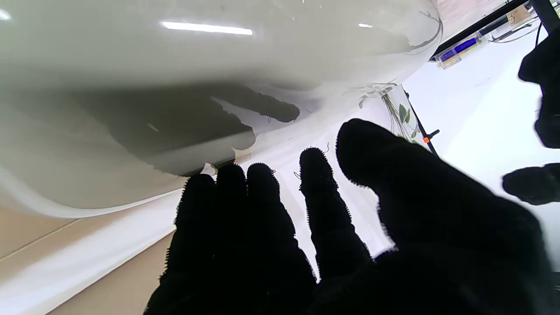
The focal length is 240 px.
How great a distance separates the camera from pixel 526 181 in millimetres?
136

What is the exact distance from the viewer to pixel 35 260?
0.915ft

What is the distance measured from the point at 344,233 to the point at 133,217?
1.133 ft

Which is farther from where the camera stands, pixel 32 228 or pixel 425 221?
pixel 32 228

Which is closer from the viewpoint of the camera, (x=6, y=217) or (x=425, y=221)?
(x=425, y=221)

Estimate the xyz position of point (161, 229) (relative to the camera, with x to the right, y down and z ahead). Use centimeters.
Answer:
(-18.1, 10.9, 35.7)

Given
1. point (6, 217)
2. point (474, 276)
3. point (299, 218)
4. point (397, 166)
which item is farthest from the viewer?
point (299, 218)

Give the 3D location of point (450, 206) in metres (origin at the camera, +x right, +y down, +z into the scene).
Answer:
(0.040, 0.012, 0.056)

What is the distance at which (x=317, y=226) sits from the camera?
0.345 ft

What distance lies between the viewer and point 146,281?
32.4 centimetres

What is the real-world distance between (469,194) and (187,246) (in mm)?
89

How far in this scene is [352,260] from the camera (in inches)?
3.67

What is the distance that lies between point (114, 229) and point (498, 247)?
0.401 meters

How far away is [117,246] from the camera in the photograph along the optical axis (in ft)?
1.066

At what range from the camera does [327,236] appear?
10.1cm

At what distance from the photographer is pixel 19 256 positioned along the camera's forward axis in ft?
0.895

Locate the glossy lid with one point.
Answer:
(175, 79)

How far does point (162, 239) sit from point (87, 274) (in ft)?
0.305
